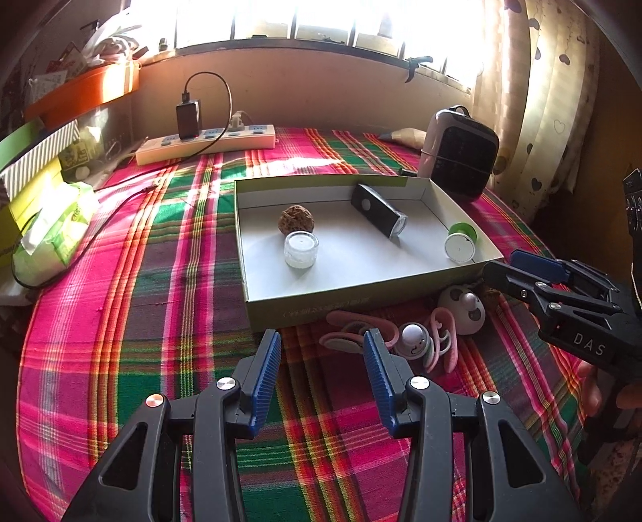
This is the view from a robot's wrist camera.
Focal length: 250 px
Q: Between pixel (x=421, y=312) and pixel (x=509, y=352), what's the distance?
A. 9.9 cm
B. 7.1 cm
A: A
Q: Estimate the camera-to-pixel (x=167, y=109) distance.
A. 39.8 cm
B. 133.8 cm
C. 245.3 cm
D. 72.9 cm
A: A
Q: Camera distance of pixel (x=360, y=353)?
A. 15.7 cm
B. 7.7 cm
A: A
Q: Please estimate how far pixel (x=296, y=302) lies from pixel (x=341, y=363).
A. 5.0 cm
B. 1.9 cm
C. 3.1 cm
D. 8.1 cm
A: A
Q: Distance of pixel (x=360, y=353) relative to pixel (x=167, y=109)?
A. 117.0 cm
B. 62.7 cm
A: B
